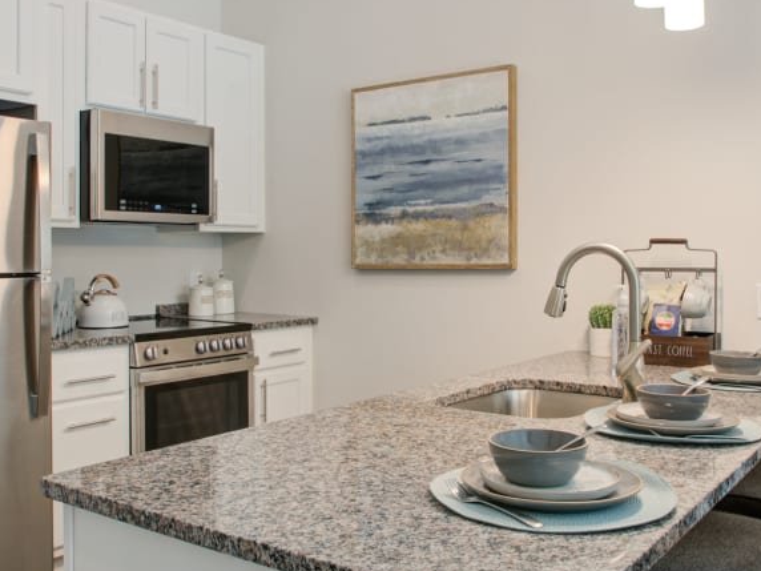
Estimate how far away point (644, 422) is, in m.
1.603
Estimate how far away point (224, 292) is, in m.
4.012
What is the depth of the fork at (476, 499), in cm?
109.8
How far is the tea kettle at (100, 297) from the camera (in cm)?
330.7
